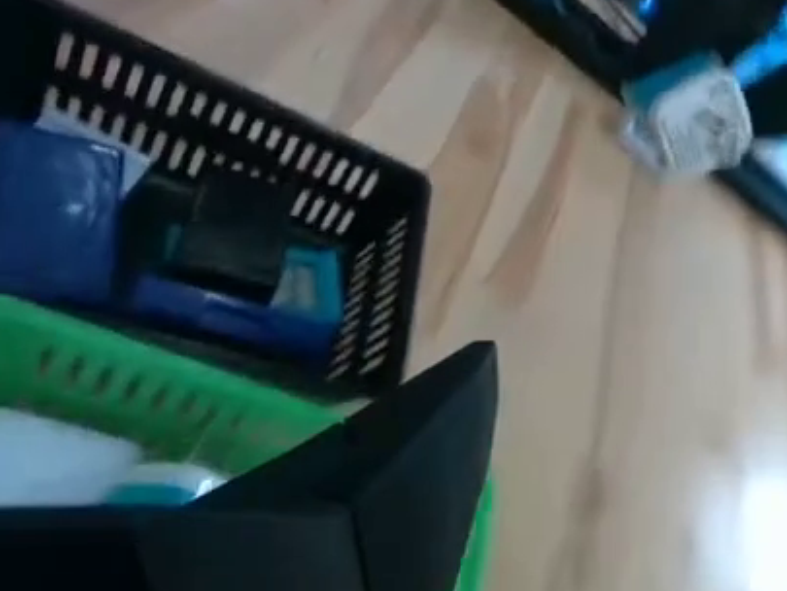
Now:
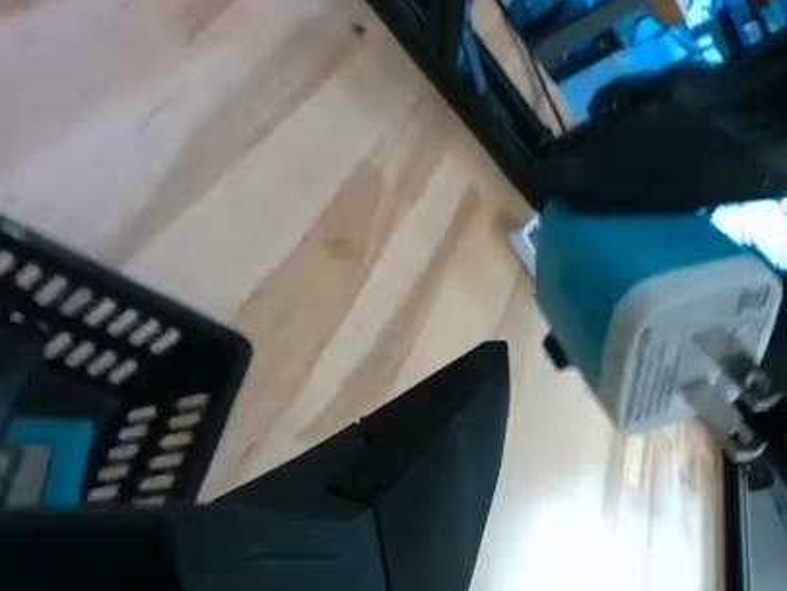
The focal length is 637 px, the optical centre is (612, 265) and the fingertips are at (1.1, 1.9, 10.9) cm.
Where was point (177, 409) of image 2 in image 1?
[389, 235]
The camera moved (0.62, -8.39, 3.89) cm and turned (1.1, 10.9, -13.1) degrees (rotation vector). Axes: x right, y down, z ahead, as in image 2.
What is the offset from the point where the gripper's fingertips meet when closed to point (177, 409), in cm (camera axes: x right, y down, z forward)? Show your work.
In image 1: (389, 235)
Lens distortion: small
With the camera's turn undone = (389, 235) rotated by (-1.1, -10.9, 13.1) degrees = (256, 176)
Shift in y = 176 − 409 = -233 px
Pixels from centre = 176 − 265 = -89 px
Depth = (focal length × move down − pixels from centre × move ahead) / shift = (637 × (-8.39) − (-89) × 3.89) / (-233) = (-5344.43 − (-346.21)) / (-233) = -4998.22 / (-233) = 21.5 cm
Right of the camera ≈ -14.9 cm
Down from the camera ≈ 4.9 cm
From the fingertips = (right, down, depth) − fingertips = (-14.9, 4.9, 21.5) − (1.1, 1.9, 10.9) = (-16.0, 3.0, 10.6) cm
If I closed now, would that point be between the fingertips? no
